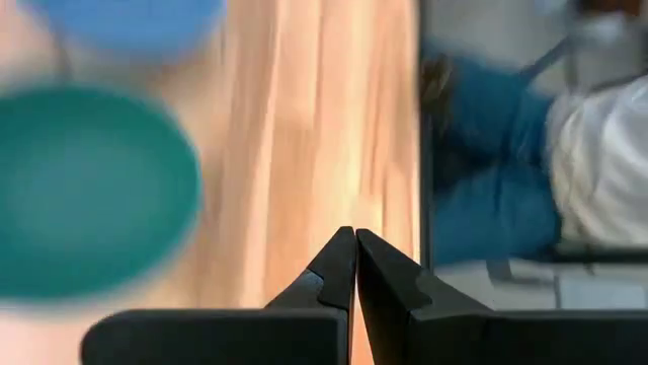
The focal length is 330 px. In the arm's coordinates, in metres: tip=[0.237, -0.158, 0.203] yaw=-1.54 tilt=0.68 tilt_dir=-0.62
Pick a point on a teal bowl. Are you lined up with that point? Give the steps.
Teal bowl: at (99, 170)
Where the gripper would land if it went straight down: (236, 243)
Offset right in the image ≈ -0.107 m
Offset up in the image ≈ 0.054 m
Image right, in the arm's axes = (cos(yaw), sin(yaw)) = (cos(-1.54), sin(-1.54)) = (0.031, -1.000)
Image up, in the arm's axes = (-sin(yaw), cos(yaw)) = (1.000, 0.031)
Move = offset right * image right + offset up * image up = -0.107 * (0.031, -1.000) + 0.054 * (1.000, 0.031) = (0.051, 0.109) m
New position = tip + move = (0.237, -0.158) + (0.051, 0.109) = (0.288, -0.049) m
Length of the move = sqrt(0.051^2 + 0.109^2) = 0.120 m
Lined up (within 0.02 m)? 0.120 >= 0.02, so no
